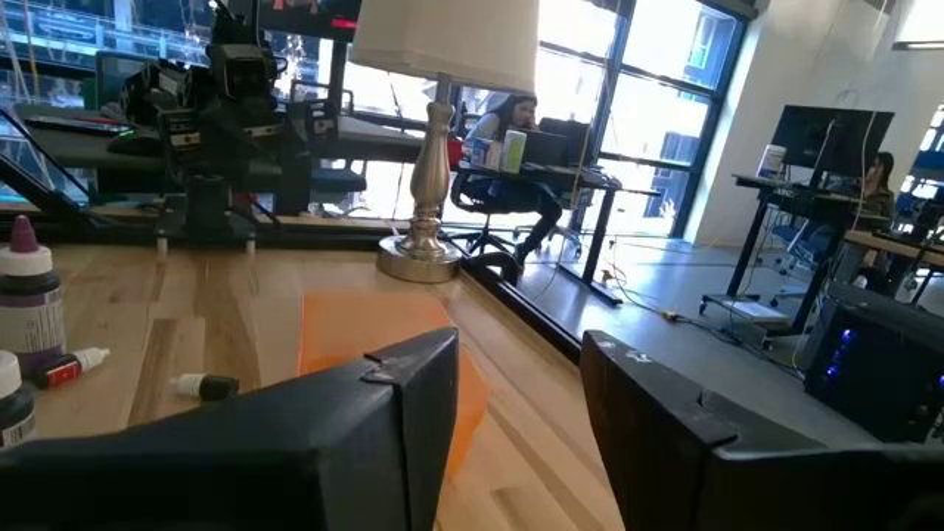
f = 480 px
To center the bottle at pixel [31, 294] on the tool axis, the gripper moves 33 centimeters to the left and 8 centimeters down.
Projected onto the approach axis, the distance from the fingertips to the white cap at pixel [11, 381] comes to 10 centimeters.
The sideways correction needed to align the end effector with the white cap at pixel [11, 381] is 24 centimeters to the left.
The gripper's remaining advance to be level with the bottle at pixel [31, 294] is 21 centimeters.
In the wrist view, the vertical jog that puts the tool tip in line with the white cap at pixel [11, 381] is 7 centimeters down.
